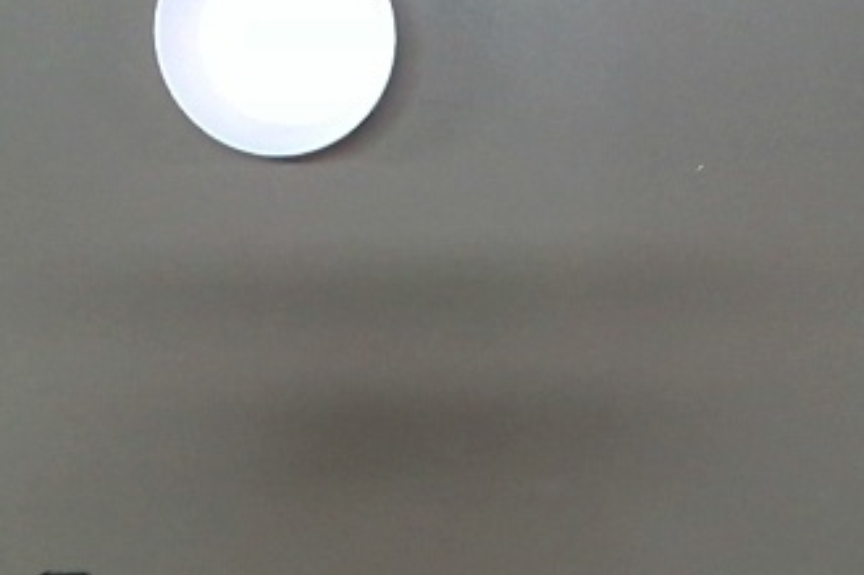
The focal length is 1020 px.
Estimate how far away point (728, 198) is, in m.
0.554
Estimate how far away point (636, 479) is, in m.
0.580
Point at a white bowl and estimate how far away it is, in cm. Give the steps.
Pixel: (277, 24)
Edge pixels: (156, 34), (395, 34)
Span in the image = 395 − 156 = 239 px
Real span ≈ 12.2 cm
Depth = focal length × real span / span in the image = 1020 × 12.2 / 239 = 52.1 cm
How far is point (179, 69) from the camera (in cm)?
52.9
